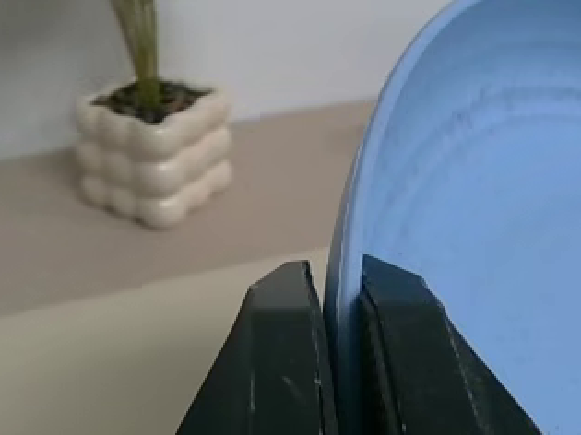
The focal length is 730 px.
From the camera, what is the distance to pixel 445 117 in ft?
0.464

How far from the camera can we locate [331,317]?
0.278ft

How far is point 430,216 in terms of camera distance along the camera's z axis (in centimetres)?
13.4

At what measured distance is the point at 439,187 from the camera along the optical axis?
0.450ft

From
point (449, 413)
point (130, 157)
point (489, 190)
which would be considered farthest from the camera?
point (130, 157)

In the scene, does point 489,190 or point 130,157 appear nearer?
point 489,190

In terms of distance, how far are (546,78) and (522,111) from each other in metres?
0.011

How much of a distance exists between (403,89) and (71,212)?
437mm

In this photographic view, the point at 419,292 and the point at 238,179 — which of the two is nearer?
the point at 419,292

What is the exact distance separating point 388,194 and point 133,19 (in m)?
0.399

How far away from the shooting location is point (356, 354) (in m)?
0.081

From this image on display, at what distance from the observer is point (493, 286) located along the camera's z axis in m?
0.136

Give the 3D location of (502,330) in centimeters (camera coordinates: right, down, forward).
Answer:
(3.8, 2.0, 13.2)

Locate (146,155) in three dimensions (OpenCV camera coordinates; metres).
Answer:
(-0.097, -0.042, 0.488)

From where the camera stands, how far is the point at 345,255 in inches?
3.39

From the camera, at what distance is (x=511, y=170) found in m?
0.151

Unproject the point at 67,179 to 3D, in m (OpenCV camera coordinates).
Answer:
(-0.174, -0.030, 0.564)

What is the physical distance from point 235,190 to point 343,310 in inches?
18.90

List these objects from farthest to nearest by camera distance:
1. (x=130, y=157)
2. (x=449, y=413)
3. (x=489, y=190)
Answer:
(x=130, y=157)
(x=489, y=190)
(x=449, y=413)

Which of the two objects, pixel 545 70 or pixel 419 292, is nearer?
pixel 419 292

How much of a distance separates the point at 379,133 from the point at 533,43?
0.069 m

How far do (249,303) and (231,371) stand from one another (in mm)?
11

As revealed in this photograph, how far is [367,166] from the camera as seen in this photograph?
9.8 cm
